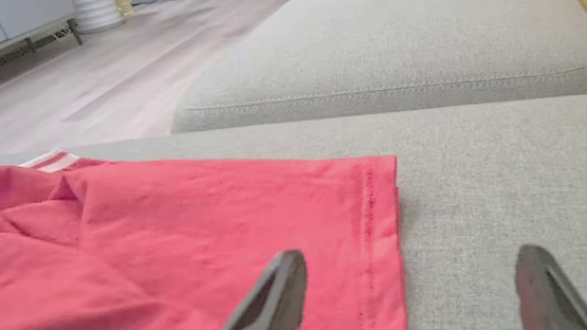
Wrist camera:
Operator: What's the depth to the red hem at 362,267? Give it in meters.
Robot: The depth is 0.219 meters.
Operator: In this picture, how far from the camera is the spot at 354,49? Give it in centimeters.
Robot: 65.5 centimeters.
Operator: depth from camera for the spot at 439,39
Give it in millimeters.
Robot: Close to 622 millimeters.
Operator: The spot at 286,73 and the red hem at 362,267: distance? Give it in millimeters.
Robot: Roughly 468 millimeters.
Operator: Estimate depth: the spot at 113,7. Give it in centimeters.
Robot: 354.1 centimeters or so.
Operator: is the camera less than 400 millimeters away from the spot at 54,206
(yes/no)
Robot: yes
